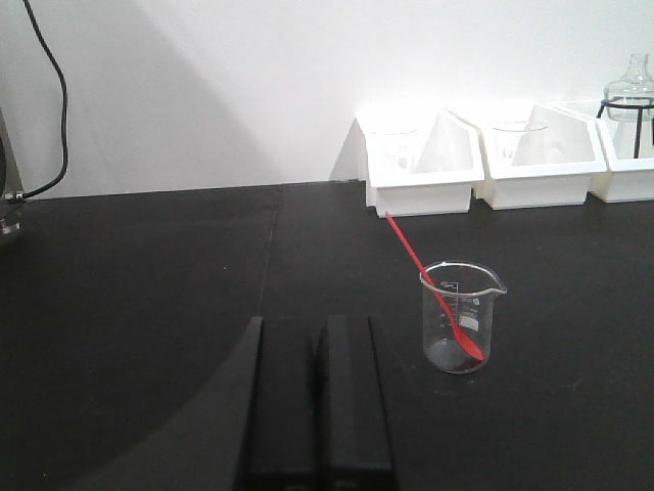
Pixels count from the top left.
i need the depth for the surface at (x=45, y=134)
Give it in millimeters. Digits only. 866
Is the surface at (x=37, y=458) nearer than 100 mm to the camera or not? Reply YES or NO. NO
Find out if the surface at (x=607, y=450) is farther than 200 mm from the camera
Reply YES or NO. YES
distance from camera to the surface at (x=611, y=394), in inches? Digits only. 14.4
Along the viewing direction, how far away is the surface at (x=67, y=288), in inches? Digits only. 22.6
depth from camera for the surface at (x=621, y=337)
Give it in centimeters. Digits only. 42.8
